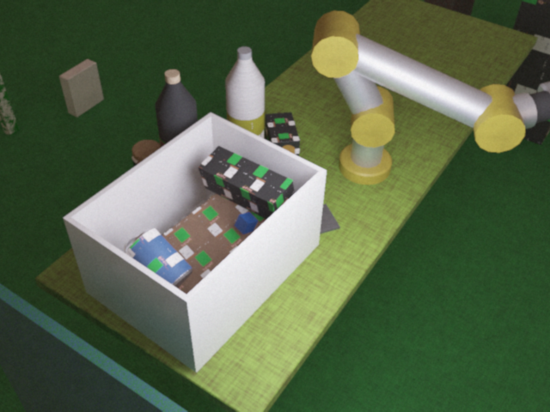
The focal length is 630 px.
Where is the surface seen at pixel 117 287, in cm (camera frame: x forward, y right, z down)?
(116.8, -29.0, 15.0)

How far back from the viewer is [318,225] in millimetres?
1342

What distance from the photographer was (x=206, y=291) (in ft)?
3.455

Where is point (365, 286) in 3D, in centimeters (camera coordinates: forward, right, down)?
(217.6, 31.1, 27.6)

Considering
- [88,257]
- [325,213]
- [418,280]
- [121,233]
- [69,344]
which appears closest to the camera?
[69,344]

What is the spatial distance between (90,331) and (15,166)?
0.910 meters

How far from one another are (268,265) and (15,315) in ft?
1.496

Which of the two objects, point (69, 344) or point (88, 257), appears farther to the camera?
point (88, 257)

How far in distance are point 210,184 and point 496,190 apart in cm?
157.7

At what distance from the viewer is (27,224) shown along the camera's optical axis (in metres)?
2.346

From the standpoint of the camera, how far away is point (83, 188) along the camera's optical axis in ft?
8.160

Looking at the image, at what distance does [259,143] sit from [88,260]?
0.411 metres

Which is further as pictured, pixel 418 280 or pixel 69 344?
pixel 418 280

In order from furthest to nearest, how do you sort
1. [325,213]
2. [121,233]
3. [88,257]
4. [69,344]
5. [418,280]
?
1. [418,280]
2. [325,213]
3. [121,233]
4. [88,257]
5. [69,344]

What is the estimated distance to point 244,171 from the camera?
1274 millimetres

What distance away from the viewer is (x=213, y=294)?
108.0 centimetres

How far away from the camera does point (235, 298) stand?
116.3 centimetres

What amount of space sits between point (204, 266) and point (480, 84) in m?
1.060

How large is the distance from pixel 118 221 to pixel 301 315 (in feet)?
1.340

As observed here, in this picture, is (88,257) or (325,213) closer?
(88,257)

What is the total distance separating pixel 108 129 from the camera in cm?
275.0

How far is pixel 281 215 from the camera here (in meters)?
1.163

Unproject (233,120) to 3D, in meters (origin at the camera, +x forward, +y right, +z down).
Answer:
(1.466, -0.097, -0.198)
